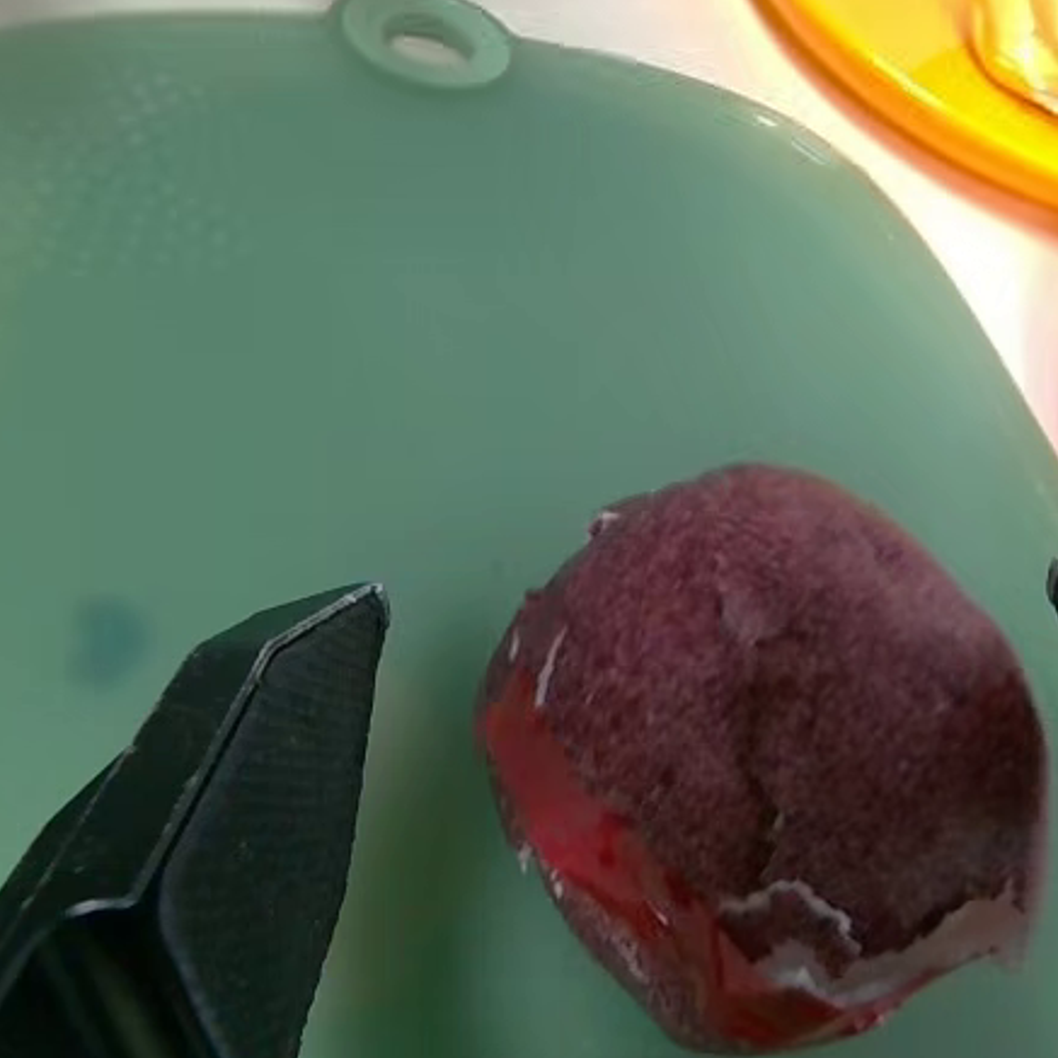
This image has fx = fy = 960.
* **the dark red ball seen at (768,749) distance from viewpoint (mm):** 89
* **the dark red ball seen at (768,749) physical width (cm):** 5.5
